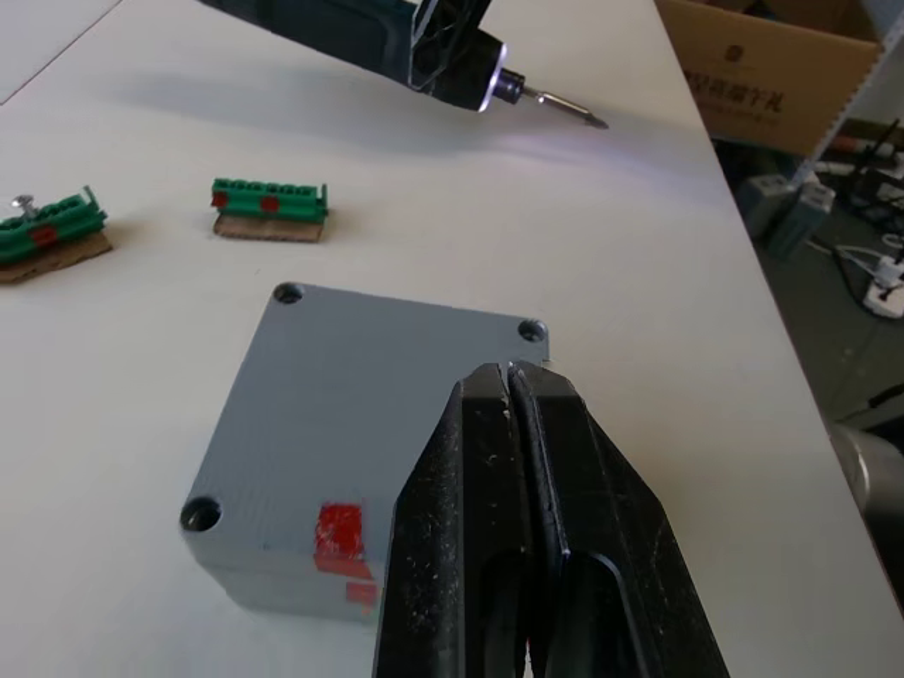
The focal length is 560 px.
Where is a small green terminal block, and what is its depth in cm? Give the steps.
Pixel: (236, 198)
Endpoints: (211, 197), (327, 204)
Apparent size = sqrt((327 - 211)^2 + (204 - 197)^2) = 116 px
Actual size: about 4.8 cm
Depth = focal length * actual size / apparent size = 560 * 4.8 / 116 = 23.2 cm
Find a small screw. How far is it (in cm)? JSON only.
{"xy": [23, 201], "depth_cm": 20.4}
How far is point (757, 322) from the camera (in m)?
0.242
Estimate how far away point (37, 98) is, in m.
0.276
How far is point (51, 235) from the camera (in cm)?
21.4
